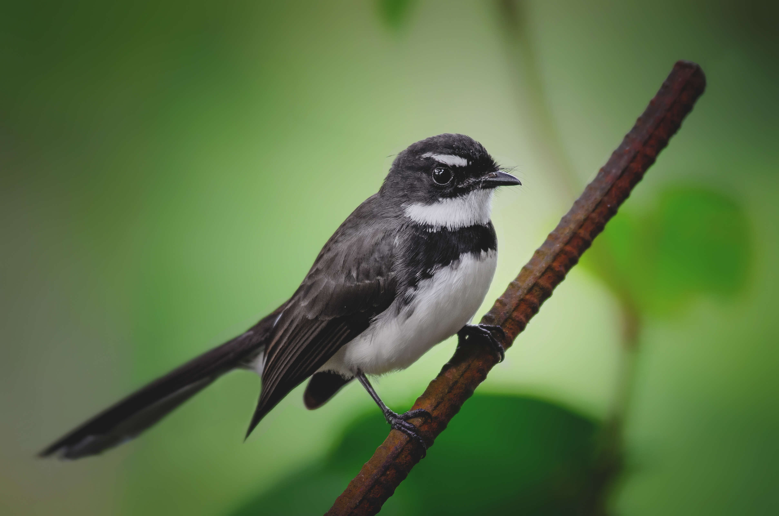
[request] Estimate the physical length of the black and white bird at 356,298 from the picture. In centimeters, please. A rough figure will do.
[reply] 18 cm
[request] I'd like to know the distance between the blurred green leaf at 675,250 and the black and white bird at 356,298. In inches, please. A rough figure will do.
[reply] 5 in
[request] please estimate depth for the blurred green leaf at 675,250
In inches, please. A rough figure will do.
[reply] 12 in
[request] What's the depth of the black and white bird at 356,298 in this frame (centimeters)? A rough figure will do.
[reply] 25 cm
